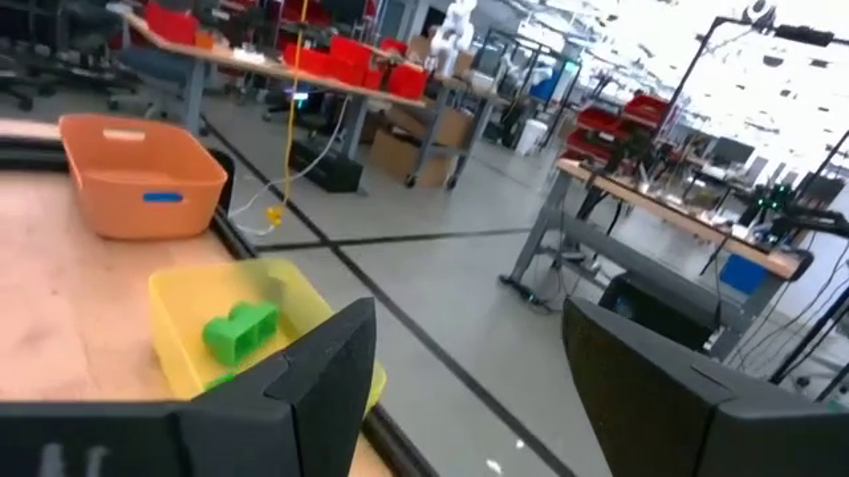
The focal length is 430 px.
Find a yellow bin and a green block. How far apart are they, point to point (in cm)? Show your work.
Yellow bin: pixel (195, 292), depth ≈ 37.3 cm
Green block: pixel (236, 333), depth ≈ 36.0 cm
Offset across the image ≈ 5.3 cm
Depth offset = 37.3 − 36.0 = 1.3 cm
Total distance = √(offset across the image² + depth offset²) = √(5.3² + 1.3²) = 5.5 cm
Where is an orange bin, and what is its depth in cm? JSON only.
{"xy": [173, 194], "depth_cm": 46.5}
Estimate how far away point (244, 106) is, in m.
4.285
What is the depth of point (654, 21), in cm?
404.9
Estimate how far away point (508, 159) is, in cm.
532.9
